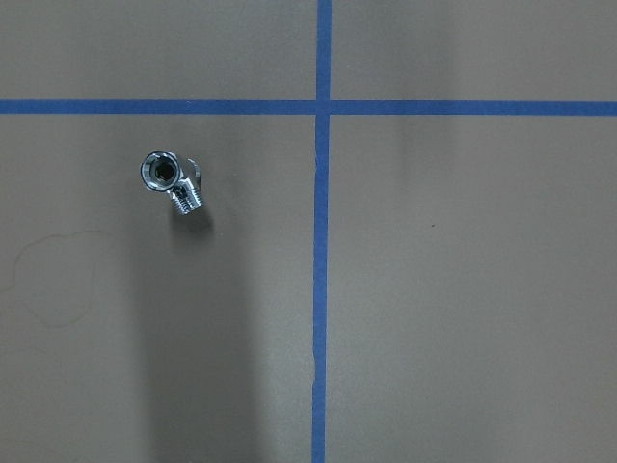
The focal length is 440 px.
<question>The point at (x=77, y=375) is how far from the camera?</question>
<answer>From the viewpoint of this photo, the point at (x=77, y=375) is 0.340 m away.</answer>
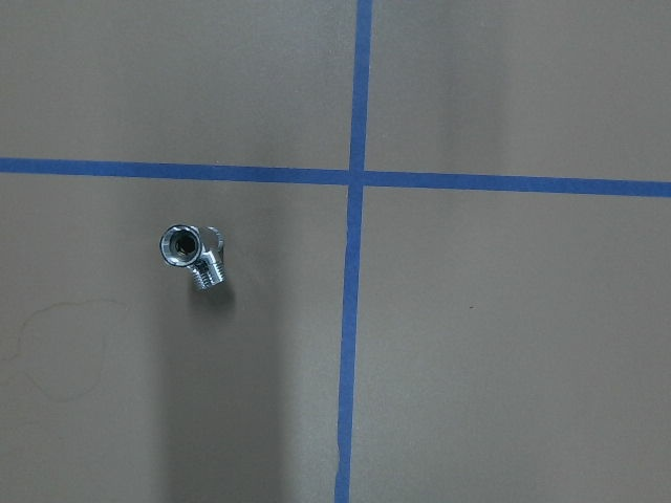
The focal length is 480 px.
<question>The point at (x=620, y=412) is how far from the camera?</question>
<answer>From the viewpoint of this photo, the point at (x=620, y=412) is 0.330 m away.</answer>
